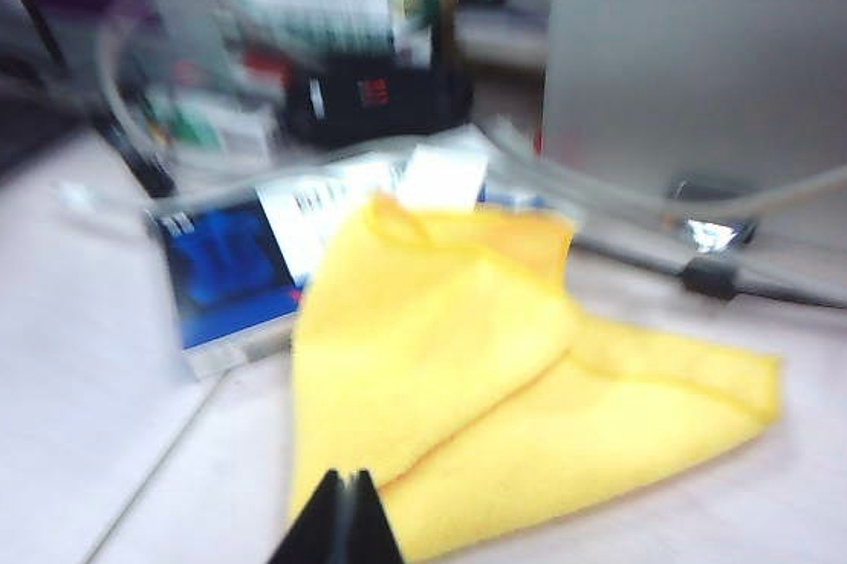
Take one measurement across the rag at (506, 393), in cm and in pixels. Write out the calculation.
True size ~ 18.8 cm
Opposite edges: (292, 369), (770, 423)
Size in the image = sqrt((770 - 292)**2 + (423 - 369)**2) = 481 px
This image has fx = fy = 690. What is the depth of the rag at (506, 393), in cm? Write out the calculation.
Distance = focal length * true size / size in the image = 690 * 18.8 / 481 = 27.0 cm
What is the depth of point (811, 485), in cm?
25.8
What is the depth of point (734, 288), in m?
0.315
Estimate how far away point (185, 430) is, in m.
0.292
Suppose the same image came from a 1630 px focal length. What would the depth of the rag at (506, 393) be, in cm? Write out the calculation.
Distance = focal length * true size / size in the image = 1630 * 18.8 / 481 = 63.7 cm
